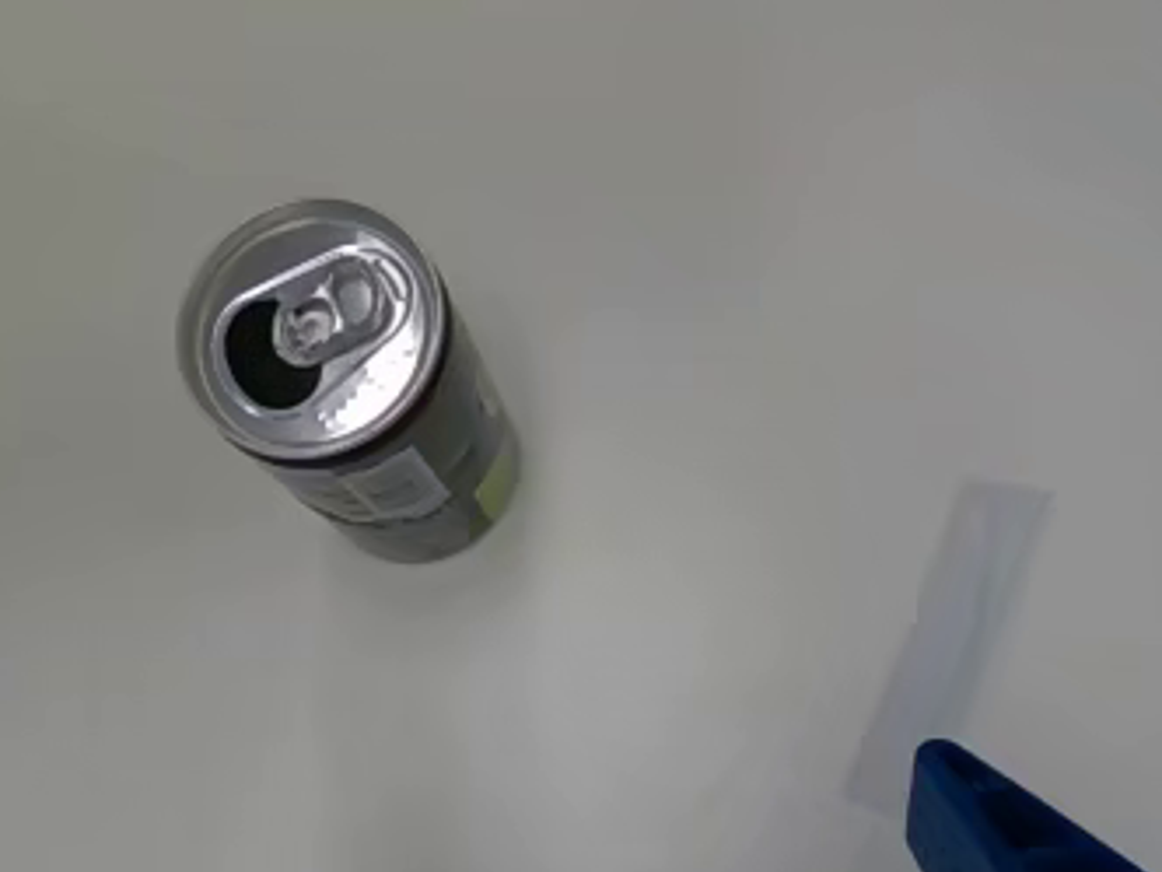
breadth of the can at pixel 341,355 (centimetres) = 5
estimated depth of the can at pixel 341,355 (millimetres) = 259
